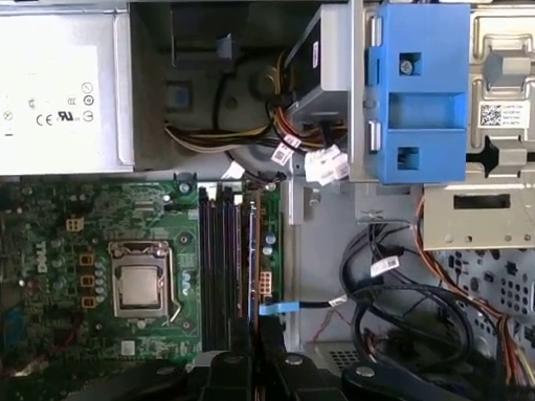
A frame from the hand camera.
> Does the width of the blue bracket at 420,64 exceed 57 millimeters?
No.
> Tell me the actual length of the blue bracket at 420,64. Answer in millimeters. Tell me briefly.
Maybe 81 millimeters.
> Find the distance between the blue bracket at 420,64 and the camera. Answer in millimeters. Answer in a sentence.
I'd say 191 millimeters.
